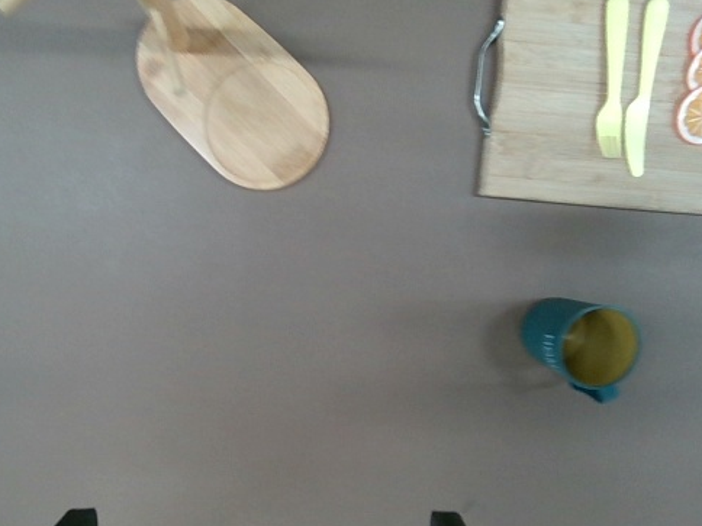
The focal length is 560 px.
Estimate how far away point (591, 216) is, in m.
0.616
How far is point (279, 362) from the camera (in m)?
0.635
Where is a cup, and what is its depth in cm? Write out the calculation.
Position in the image: (582, 339)
Endpoints: (529, 312), (632, 367)
Apparent size = sqrt((632 - 529)^2 + (367 - 312)^2) = 117 px
Actual size ≈ 11.7 cm
Depth = focal length * actual size / apparent size = 560 * 11.7 / 117 = 56.0 cm
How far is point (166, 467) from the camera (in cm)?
65.1
